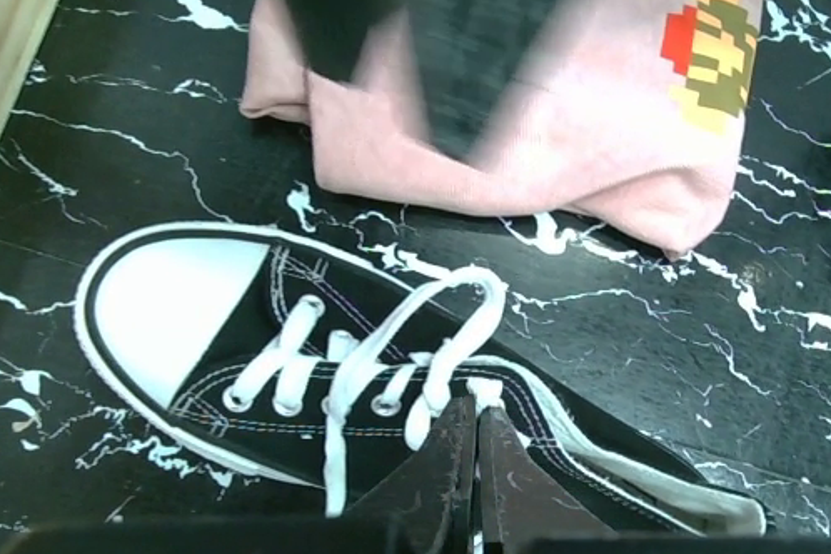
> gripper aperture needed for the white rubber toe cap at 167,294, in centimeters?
Around 4.3 cm across.
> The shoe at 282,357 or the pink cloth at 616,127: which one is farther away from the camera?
The pink cloth is farther.
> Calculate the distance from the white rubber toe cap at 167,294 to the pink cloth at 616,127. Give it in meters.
approx 0.193 m
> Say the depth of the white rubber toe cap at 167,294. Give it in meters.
I'd say 0.223 m.
